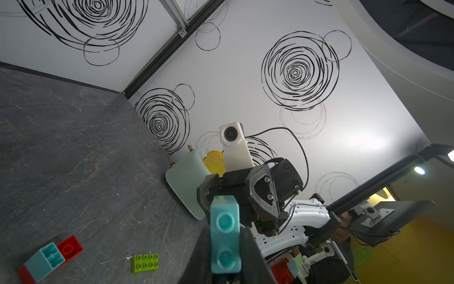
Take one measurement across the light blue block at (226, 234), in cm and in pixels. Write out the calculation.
Actual size ≈ 1.3 cm
Edges: (210, 234), (239, 234)
Size in the image = 239 - 210 = 29 px
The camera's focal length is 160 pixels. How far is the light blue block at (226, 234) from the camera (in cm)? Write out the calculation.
Depth = focal length * actual size / size in the image = 160 * 1.3 / 29 = 7.2 cm
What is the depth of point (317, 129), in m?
0.705
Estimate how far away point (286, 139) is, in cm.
72.6
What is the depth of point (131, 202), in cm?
44.4
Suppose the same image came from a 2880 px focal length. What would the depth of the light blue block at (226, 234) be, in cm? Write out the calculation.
Depth = focal length * actual size / size in the image = 2880 * 1.3 / 29 = 129.1 cm
